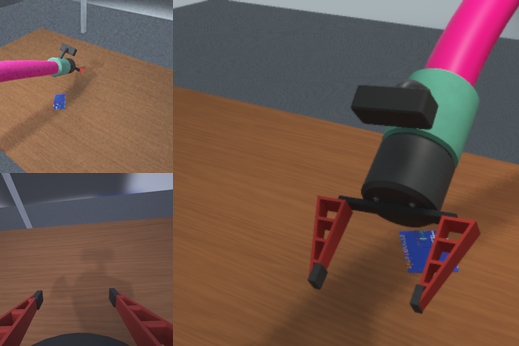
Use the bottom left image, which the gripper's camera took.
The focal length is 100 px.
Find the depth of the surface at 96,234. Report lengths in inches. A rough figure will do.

15 inches

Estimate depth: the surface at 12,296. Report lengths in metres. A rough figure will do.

0.21 metres

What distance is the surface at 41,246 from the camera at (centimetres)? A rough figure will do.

34 centimetres

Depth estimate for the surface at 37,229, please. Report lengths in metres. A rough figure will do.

0.43 metres

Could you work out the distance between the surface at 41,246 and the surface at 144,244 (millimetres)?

320 millimetres

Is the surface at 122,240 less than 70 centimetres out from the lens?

yes

